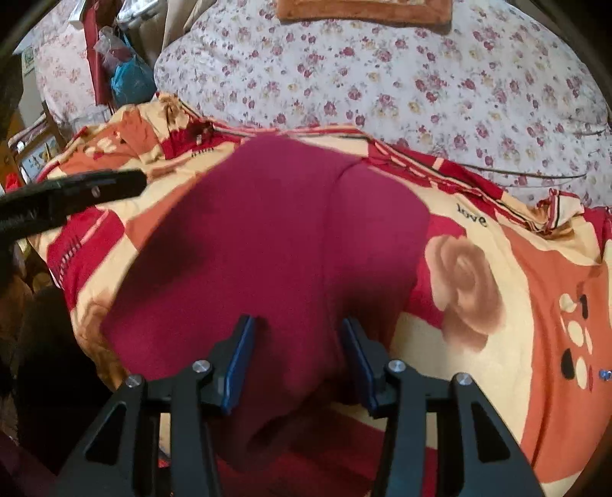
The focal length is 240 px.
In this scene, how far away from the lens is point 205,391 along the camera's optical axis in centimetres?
6.6

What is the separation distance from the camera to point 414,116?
32.2 cm

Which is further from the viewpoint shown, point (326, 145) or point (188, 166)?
point (326, 145)

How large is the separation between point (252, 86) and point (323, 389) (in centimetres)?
58.8

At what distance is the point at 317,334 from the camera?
0.107 metres

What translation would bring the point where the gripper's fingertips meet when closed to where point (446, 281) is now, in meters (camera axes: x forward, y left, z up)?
(0.038, -0.126, 0.020)

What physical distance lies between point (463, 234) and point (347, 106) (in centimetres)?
31.9

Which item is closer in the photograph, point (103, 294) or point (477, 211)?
point (103, 294)

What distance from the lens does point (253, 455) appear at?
3.36 inches

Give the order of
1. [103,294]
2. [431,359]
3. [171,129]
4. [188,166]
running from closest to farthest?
[431,359], [103,294], [188,166], [171,129]

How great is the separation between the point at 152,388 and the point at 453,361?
16.5 centimetres

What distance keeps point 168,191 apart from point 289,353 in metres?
0.291

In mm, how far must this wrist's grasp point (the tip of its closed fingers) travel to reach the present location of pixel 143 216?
239

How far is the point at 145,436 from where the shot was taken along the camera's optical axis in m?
0.045

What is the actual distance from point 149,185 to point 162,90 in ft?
2.058

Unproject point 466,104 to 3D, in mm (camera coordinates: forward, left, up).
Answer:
(274, -320, 293)

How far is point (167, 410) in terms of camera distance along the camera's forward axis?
6.0 centimetres

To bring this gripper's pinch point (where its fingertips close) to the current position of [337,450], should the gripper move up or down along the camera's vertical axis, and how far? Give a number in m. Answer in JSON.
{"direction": "down", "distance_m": 0.064}

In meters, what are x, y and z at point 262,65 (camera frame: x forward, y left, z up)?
(0.417, 0.081, 0.472)

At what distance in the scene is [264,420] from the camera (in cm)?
9.5

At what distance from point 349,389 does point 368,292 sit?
0.051 m

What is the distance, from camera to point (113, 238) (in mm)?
222

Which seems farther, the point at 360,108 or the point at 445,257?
the point at 360,108

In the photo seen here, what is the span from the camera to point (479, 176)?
0.975ft

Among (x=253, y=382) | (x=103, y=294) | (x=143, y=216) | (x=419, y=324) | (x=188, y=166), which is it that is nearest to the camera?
(x=253, y=382)

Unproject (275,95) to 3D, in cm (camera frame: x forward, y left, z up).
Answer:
(41.7, 4.3, 36.0)

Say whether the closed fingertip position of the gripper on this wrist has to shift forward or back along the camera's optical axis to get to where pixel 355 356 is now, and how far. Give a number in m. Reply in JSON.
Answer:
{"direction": "back", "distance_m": 0.042}
